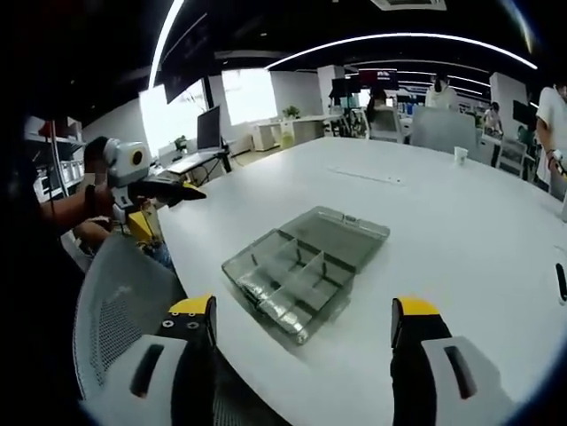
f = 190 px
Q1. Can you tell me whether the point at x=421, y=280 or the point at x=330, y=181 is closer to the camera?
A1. The nearer one is the point at x=421, y=280.

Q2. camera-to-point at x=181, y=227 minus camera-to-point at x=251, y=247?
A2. Close to 185 millimetres.

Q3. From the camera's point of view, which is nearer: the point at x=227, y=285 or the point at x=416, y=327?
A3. The point at x=416, y=327 is nearer the lens.

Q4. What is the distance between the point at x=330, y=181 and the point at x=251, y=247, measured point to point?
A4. 374 millimetres or so.

